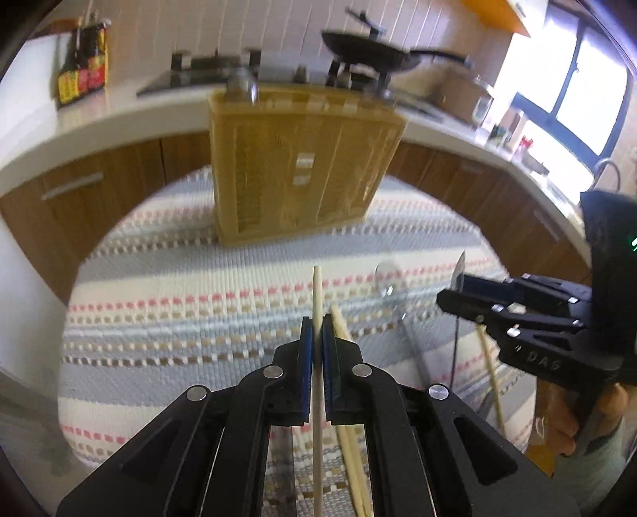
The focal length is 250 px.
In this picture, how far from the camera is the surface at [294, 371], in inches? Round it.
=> I'd estimate 3in.
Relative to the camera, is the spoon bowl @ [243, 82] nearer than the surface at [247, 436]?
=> no
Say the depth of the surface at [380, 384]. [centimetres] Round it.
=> Depth: 7cm.
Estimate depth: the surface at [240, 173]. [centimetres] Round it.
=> 18cm or so.
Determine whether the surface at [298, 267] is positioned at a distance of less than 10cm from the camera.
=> no
